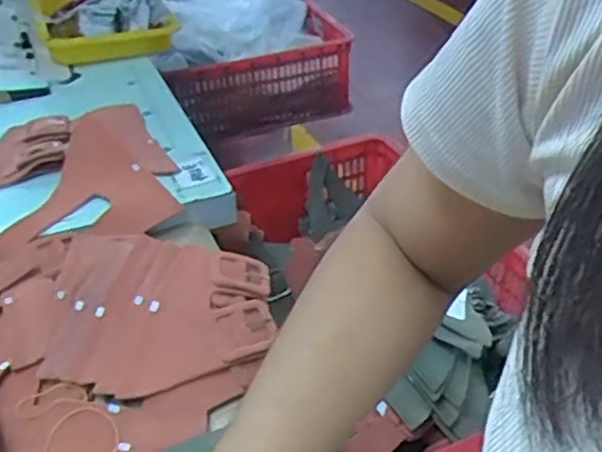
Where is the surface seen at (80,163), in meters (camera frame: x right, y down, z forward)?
(-0.222, -0.062, 0.717)

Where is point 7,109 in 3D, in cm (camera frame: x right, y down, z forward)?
(-37.0, -14.7, 89.6)

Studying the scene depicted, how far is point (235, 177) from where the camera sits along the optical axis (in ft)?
3.636

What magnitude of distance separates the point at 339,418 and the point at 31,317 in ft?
1.037

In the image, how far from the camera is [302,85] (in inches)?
61.91

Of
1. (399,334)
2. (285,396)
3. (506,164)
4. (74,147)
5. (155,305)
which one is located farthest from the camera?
(74,147)

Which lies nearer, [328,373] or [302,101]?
[328,373]

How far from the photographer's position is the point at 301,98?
159.5cm

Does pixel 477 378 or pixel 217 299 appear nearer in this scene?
pixel 217 299

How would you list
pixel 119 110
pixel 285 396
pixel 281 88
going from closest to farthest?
pixel 285 396 → pixel 119 110 → pixel 281 88

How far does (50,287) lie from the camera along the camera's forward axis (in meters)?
0.605

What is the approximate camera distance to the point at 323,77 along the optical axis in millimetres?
1589

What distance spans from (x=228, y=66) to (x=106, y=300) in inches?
38.76

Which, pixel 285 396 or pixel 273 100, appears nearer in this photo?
pixel 285 396

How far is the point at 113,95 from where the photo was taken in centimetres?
93.2

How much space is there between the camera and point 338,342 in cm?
36.0

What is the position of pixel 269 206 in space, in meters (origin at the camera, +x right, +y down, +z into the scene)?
(-0.051, -0.031, 1.162)

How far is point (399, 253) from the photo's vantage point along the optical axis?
391mm

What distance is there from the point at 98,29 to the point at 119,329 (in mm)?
542

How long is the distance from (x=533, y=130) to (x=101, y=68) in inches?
32.73

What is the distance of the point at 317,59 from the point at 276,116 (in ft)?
0.520

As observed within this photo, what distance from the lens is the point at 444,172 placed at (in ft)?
0.993

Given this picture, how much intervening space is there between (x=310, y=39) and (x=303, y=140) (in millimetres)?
708
